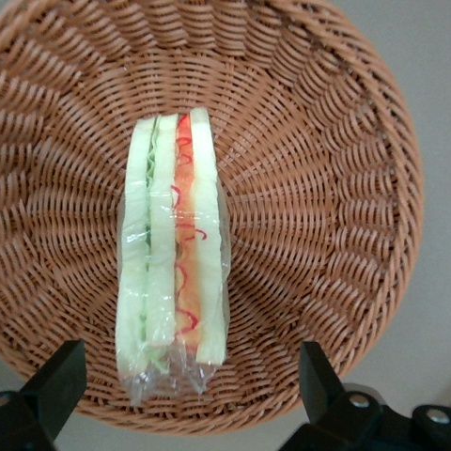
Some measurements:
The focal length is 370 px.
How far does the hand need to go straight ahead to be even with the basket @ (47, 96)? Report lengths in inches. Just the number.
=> 3.6
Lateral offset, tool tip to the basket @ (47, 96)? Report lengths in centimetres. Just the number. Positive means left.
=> 10.0
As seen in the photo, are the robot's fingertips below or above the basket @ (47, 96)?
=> below
